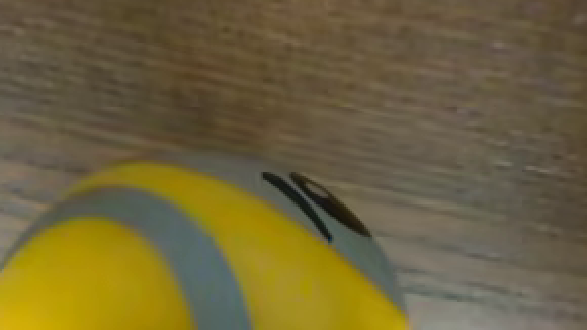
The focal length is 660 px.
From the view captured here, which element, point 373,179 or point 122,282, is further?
point 373,179

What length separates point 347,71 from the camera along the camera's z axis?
0.424 feet

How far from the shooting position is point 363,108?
0.429 ft

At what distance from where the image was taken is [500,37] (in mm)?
129

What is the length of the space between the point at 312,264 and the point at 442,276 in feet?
0.236

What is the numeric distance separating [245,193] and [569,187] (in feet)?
0.269

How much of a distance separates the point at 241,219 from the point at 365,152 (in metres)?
0.062

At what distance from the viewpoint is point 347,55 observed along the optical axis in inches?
5.06

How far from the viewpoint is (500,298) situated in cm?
14.0

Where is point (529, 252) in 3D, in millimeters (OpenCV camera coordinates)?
(47, 18, 138)

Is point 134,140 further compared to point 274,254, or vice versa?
point 134,140

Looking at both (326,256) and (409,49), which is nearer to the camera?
(326,256)

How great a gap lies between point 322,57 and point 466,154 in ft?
0.110

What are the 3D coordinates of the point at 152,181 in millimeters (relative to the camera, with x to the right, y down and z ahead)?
(-17, 2, 78)

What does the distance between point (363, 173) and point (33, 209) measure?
0.068 metres

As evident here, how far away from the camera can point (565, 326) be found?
0.142 metres

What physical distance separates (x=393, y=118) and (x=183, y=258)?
0.235ft

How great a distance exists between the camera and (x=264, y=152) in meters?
0.132

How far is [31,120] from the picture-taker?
12.9cm

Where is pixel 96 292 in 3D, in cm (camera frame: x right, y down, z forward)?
(-2.1, 1.4, 6.8)

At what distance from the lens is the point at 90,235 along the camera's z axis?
7.2 centimetres
